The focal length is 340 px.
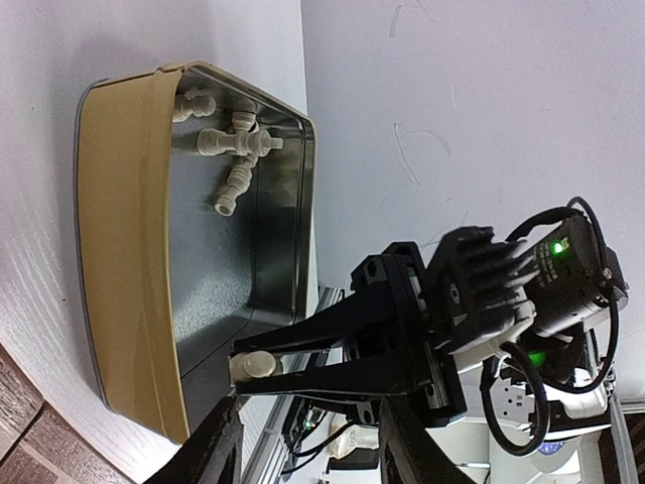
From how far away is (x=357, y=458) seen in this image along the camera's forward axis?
6.201ft

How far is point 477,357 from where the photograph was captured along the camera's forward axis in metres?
0.145

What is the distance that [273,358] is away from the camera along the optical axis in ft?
0.478

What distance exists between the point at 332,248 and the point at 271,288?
275 millimetres

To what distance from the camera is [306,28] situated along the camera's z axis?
390 millimetres

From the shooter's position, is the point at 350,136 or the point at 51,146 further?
the point at 350,136

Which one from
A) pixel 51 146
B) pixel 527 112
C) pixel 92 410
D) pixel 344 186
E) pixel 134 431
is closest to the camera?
pixel 51 146

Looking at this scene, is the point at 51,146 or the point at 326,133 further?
the point at 326,133

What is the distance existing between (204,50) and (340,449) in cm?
89.0

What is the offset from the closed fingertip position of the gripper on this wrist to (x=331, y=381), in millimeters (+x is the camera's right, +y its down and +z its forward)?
(8, 12, 51)

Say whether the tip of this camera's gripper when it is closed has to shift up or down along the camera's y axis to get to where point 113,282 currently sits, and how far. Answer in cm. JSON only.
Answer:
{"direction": "up", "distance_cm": 3.3}

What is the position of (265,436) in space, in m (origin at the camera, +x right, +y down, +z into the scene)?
(-0.061, 0.254, 0.383)

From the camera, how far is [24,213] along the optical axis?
0.335ft

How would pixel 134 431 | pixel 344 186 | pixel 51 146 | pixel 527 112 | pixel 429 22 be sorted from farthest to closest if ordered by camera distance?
pixel 344 186
pixel 527 112
pixel 429 22
pixel 134 431
pixel 51 146

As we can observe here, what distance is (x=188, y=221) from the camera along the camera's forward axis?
214 mm

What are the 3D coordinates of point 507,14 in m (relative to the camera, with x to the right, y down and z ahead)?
(0.243, -0.276, 0.319)

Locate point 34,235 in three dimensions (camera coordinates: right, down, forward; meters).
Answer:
(-0.113, 0.000, 0.108)

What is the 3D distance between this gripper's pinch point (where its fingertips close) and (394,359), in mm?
66

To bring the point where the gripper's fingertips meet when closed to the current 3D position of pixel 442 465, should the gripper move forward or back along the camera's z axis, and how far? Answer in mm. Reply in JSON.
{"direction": "back", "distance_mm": 36}

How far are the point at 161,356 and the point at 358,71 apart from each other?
1.335 feet

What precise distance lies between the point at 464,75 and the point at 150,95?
15.77 inches

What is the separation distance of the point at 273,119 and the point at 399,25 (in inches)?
9.59

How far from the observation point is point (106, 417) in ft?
0.479

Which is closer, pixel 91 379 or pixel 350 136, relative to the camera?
pixel 91 379

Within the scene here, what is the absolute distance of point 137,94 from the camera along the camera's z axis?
4.31 inches

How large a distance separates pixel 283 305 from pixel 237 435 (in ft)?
0.703

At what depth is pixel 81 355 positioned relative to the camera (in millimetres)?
133
